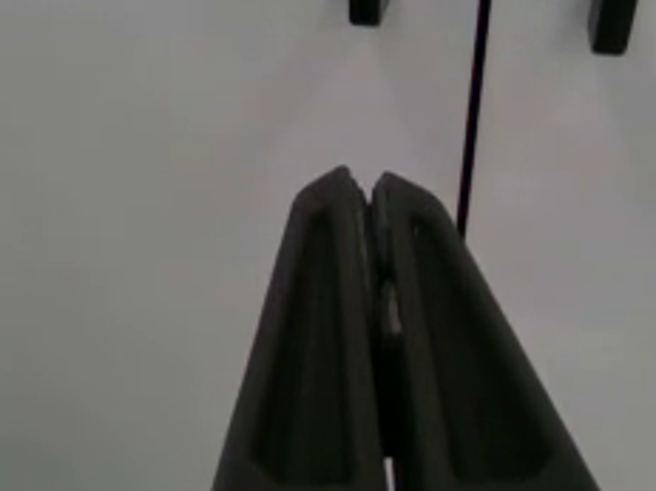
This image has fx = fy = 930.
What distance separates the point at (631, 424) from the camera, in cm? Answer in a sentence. The range from the camera to the point at (631, 424) is 45.2 cm.
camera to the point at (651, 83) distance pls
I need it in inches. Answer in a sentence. The distance from the camera to the point at (651, 83) is 13.3 in.
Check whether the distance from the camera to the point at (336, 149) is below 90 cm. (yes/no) Yes.
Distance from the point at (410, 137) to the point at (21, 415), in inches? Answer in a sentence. The 3D distance between the point at (21, 415) and the point at (410, 137) comes to 12.1 in.
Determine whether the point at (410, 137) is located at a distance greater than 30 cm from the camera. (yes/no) Yes.
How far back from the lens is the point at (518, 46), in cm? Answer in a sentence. Relative to the camera, the point at (518, 46) sits at a depth of 33.8 cm.
